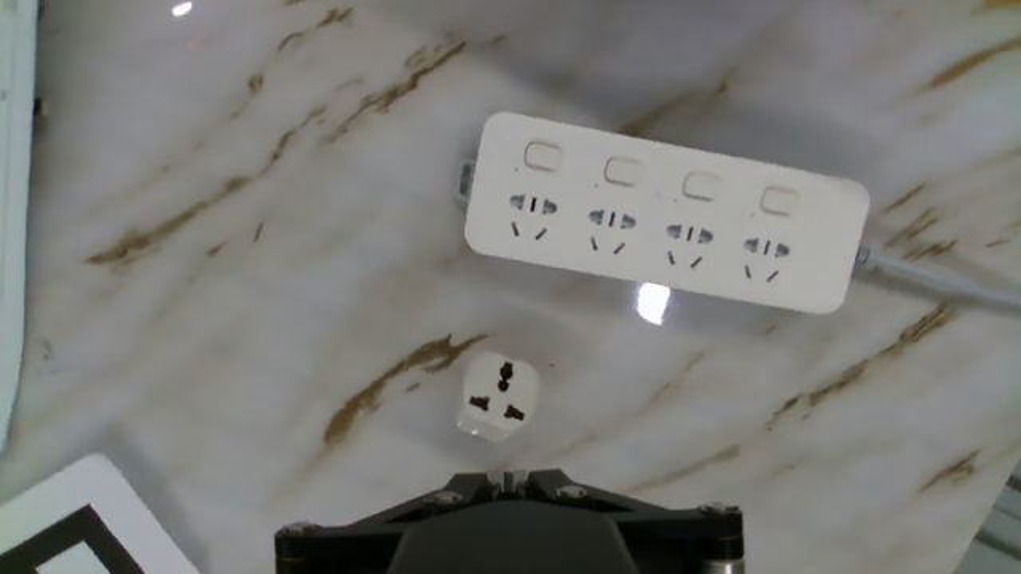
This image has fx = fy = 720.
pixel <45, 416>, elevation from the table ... 0 mm
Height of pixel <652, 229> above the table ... 29 mm
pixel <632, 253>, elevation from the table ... 29 mm
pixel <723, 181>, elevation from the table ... 30 mm
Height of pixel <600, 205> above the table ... 29 mm
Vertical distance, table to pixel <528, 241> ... 28 mm
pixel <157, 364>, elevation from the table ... 0 mm
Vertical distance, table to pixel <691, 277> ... 29 mm
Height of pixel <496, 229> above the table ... 28 mm
